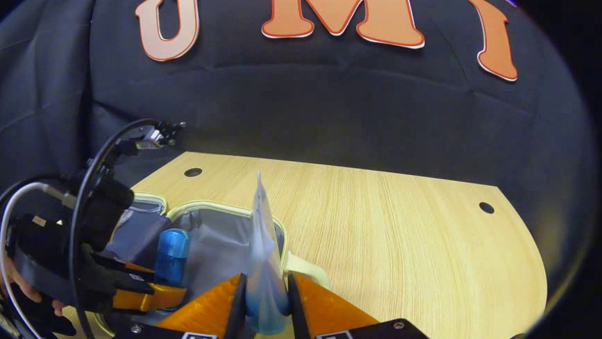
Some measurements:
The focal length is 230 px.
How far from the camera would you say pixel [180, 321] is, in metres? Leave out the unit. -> 0.068
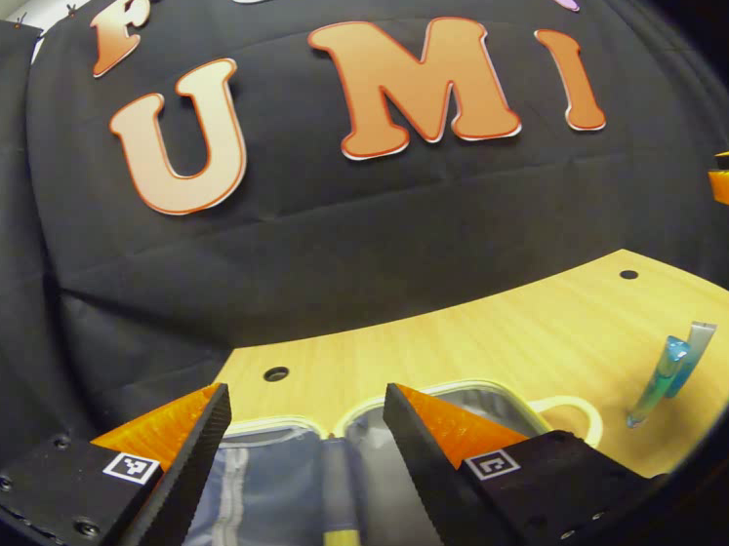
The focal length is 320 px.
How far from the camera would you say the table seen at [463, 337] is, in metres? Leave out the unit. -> 0.653
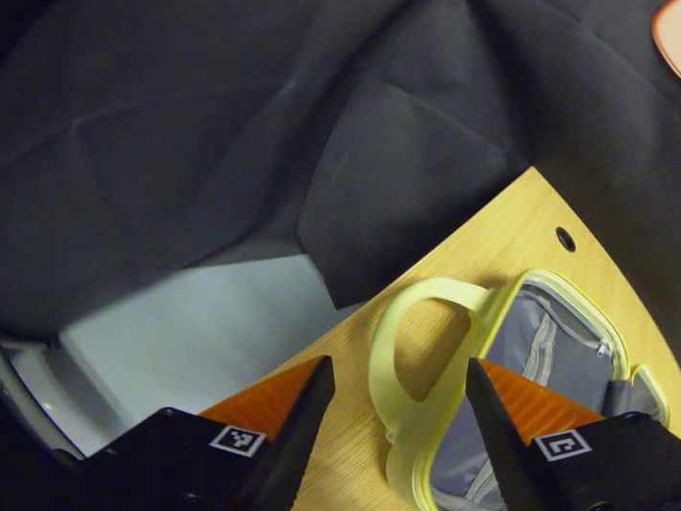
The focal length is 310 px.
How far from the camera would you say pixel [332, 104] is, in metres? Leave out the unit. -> 0.637
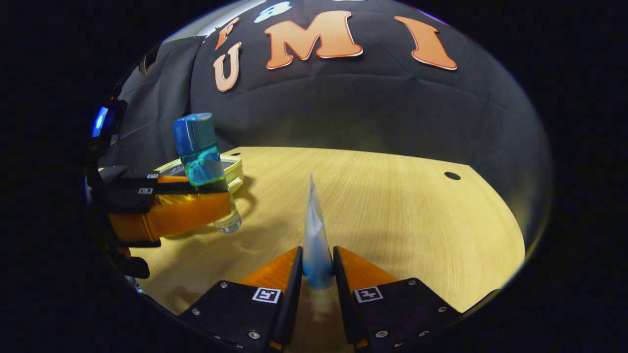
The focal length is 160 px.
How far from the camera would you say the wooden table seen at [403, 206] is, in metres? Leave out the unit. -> 0.254
